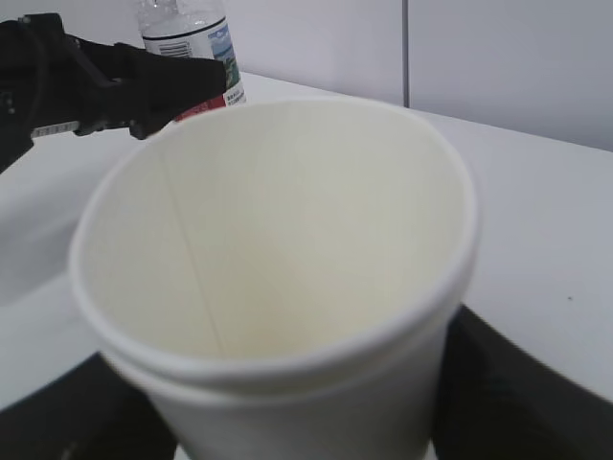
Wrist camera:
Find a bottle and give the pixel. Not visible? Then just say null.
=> column 192, row 34
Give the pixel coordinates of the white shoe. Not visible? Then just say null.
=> null
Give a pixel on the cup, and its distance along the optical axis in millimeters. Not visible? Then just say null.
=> column 279, row 249, 131 millimeters
